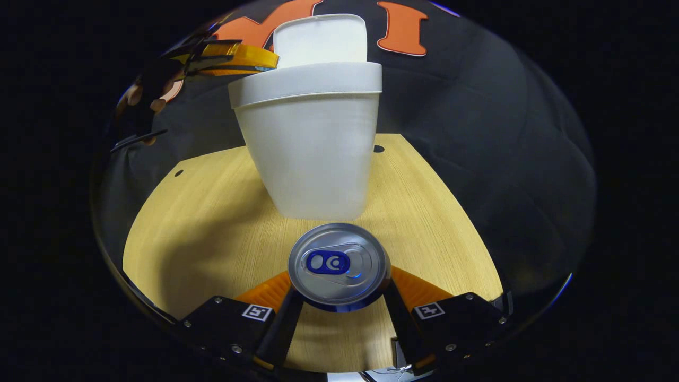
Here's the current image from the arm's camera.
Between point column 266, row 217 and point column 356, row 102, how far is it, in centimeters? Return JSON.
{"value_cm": 27.9}
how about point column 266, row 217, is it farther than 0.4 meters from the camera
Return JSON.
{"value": false}
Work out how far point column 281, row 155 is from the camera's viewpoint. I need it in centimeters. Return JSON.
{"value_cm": 20.7}
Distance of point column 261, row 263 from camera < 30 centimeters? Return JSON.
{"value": true}
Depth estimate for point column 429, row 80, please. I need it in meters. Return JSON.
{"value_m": 0.366}
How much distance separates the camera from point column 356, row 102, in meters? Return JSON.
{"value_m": 0.150}
